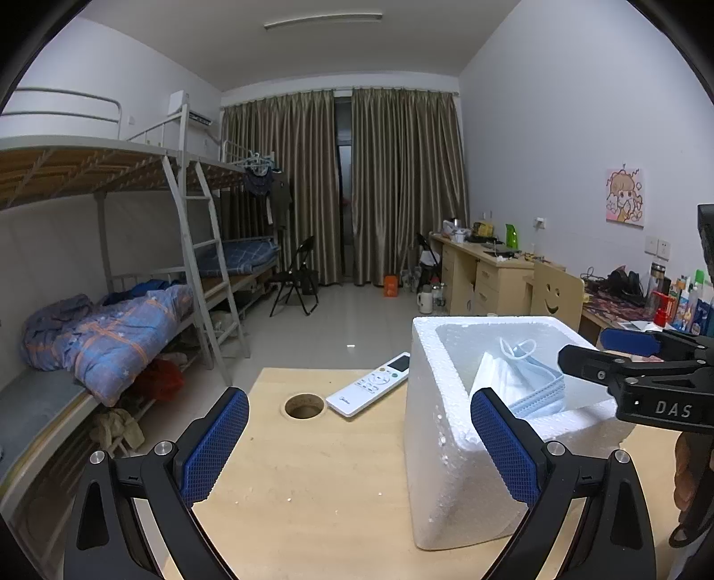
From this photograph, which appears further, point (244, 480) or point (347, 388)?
point (347, 388)

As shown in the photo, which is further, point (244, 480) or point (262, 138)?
point (262, 138)

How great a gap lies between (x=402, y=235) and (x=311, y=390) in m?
3.22

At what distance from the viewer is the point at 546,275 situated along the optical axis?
943 mm

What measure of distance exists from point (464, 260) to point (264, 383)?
7.315 feet

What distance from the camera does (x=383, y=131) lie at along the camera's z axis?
2.96 metres

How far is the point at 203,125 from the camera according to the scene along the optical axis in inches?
100.35

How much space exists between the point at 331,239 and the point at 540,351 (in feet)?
11.20

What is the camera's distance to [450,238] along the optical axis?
260.4cm

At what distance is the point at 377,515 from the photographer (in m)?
0.22

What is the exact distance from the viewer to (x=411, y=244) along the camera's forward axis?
11.171ft

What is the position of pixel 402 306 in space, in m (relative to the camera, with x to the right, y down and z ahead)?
(0.462, -0.041, 2.930)

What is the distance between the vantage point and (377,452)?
0.978 feet

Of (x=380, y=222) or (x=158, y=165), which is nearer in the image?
(x=158, y=165)

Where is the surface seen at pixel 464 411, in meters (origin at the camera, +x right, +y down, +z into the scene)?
(0.059, 0.057, 0.140)

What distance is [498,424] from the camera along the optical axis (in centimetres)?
8.2

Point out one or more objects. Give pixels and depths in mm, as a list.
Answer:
- masks [522,379]: 225 mm
- white remote [370,391]: 387 mm
- foam box [446,468]: 128 mm

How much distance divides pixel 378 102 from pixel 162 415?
3924 mm
